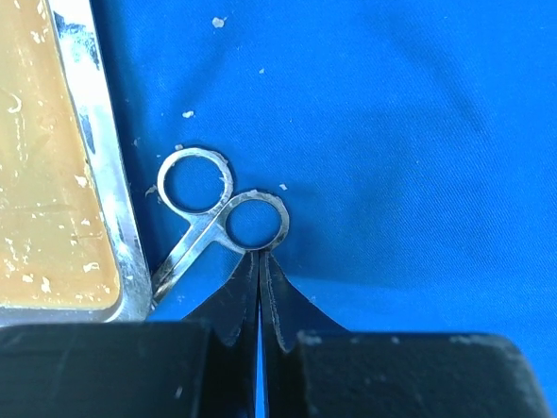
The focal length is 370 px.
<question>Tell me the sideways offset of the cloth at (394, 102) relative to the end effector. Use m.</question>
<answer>0.043m right</answer>
